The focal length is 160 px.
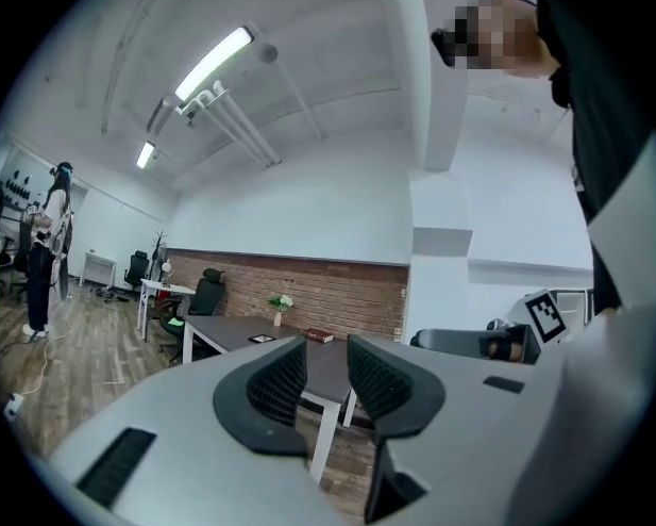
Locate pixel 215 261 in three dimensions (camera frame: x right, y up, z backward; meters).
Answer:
(-1.764, 0.026, -2.213)

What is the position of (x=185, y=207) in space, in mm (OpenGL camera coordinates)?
(-3573, 1406, -3122)

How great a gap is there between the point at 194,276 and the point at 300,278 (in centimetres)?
225.7

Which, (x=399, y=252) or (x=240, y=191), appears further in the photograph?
(x=240, y=191)

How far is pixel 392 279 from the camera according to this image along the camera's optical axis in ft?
4.183

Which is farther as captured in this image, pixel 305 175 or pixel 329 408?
pixel 305 175

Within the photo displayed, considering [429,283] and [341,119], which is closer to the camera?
[429,283]

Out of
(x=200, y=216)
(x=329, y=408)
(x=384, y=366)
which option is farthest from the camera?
(x=200, y=216)

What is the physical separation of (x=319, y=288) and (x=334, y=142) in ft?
5.945

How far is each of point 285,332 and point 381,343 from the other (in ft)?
4.264

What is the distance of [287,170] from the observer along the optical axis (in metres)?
1.915

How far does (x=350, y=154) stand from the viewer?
1616 millimetres

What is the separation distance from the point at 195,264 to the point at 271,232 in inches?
78.28

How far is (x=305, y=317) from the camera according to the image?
4.771 feet

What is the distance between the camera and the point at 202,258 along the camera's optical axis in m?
2.396

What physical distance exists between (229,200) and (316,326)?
2346mm

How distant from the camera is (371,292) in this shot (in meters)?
1.311

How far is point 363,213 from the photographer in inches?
54.23

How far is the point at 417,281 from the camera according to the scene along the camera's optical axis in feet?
3.363

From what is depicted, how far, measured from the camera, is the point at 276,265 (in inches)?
68.29

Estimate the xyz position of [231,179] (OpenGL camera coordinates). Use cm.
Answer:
(-174.9, 151.5, -245.7)

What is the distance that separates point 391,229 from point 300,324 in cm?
118.1

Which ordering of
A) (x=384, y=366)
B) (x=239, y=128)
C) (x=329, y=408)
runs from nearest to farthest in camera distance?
(x=384, y=366), (x=329, y=408), (x=239, y=128)
